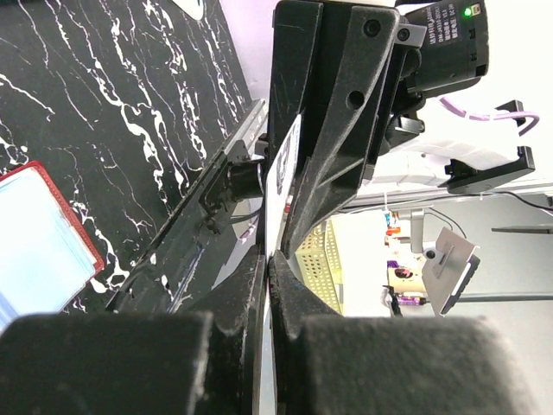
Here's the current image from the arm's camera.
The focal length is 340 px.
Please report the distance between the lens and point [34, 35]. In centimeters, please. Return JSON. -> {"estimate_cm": 26.6}
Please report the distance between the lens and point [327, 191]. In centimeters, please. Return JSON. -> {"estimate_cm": 19.3}
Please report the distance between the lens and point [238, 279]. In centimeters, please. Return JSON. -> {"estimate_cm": 10.2}
